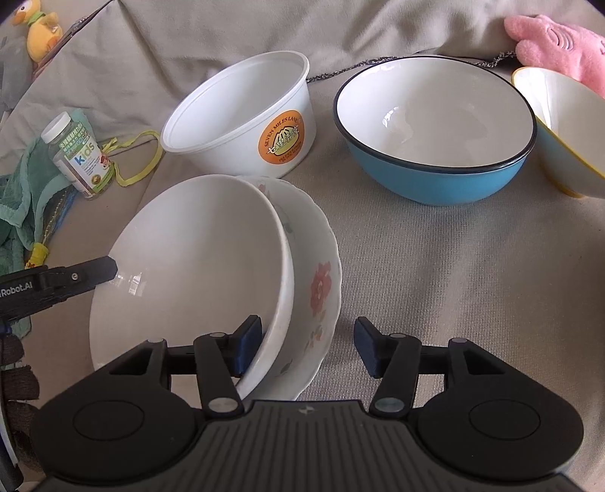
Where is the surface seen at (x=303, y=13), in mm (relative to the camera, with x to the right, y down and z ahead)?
(-8, -330, 282)

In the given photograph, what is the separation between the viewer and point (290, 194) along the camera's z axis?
0.528ft

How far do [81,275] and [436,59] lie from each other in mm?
314

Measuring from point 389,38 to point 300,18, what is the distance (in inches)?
4.95

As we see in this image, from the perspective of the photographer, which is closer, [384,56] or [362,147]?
[362,147]

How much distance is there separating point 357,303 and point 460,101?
0.580 ft

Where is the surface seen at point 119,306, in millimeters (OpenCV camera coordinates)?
(-126, 34, 156)

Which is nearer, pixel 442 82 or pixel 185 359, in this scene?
pixel 185 359

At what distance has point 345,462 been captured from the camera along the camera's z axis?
0.040m

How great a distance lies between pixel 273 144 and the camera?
207 millimetres

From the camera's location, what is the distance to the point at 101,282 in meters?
0.149

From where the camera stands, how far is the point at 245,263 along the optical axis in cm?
17.4

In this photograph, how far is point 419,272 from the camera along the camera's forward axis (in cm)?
17.8

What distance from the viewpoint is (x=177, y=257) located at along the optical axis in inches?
6.98

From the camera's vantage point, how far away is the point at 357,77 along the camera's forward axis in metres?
0.189

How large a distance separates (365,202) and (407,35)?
28.3 cm

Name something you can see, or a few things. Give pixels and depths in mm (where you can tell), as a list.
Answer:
- flowered plate [321, 273]
- blue bowl [434, 125]: 192 mm
- white plastic tub [242, 121]
- white bowl [197, 265]: 179 mm
- yellow-rimmed bowl [567, 125]
- green cloth [19, 197]

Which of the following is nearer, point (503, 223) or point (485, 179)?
point (485, 179)
